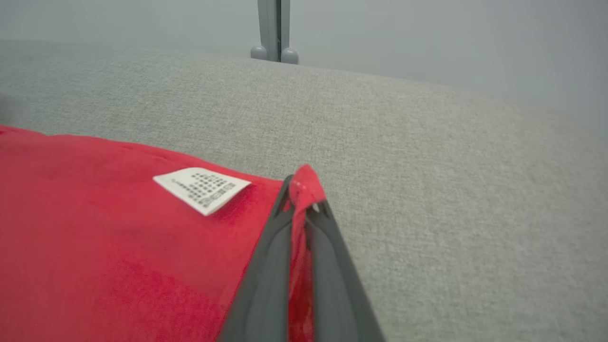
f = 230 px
Prompt: Determine whether the point at (74, 24) is positioned farther from the camera than the point at (425, 288). Reply YES or NO.
Response: YES.

Prompt: For this image, is the camera closer to the point at (109, 83) or not, when compared with the point at (473, 280)? Reply YES or NO.
Response: NO.

Prompt: Tell me how much more distant the point at (222, 45) is than the point at (380, 177).
Response: 36.8 cm.

Prompt: Distance of the point at (138, 166) relative to the point at (222, 45)?
Response: 48.3 cm.

